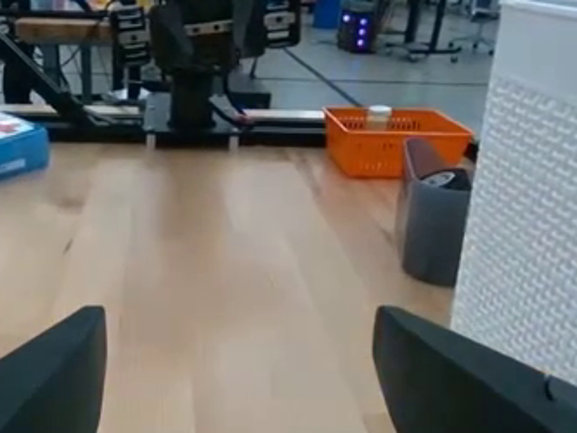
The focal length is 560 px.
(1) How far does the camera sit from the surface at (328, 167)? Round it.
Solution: 0.71 meters, roughly.
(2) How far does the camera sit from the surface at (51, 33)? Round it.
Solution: 1.73 meters, roughly.
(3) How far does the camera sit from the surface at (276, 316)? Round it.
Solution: 0.40 meters, roughly.
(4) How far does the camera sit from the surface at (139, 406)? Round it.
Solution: 0.30 meters, roughly.
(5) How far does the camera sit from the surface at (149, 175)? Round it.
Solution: 0.62 meters, roughly.
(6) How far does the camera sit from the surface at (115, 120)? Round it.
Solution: 0.71 meters, roughly.
